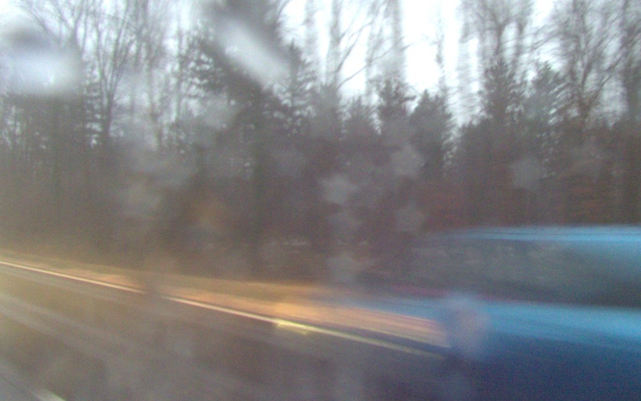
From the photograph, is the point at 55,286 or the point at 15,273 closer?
the point at 55,286

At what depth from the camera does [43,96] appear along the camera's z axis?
188ft

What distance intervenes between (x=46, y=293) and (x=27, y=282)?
117 inches

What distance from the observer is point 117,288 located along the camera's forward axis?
1181 centimetres

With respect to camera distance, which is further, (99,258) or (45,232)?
(45,232)

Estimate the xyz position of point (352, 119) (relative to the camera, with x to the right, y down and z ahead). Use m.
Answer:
(1.24, -2.90, 18.61)

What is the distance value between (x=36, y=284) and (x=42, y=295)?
6.07ft

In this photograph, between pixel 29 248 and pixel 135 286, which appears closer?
pixel 135 286

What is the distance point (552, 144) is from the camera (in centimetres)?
1326

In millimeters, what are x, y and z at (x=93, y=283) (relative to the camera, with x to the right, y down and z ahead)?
(-5448, 1959, 12928)

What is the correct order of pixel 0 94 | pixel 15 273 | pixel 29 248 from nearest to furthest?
pixel 15 273
pixel 29 248
pixel 0 94

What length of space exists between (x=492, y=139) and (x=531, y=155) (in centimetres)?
465

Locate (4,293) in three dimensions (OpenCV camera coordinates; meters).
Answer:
(-6.45, 1.86, 11.20)

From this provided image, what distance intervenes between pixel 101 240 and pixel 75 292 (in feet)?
86.9

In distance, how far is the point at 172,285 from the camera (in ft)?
42.2

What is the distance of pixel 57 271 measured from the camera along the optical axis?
16913 millimetres

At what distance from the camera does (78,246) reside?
36.9m

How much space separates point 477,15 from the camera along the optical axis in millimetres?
1551

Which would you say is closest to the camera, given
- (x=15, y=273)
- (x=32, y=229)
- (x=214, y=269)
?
(x=15, y=273)

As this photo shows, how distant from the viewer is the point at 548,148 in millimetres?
13816

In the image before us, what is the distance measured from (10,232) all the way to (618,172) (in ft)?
144

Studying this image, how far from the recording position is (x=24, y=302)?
9.78 meters

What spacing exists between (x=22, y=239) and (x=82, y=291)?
1254 inches
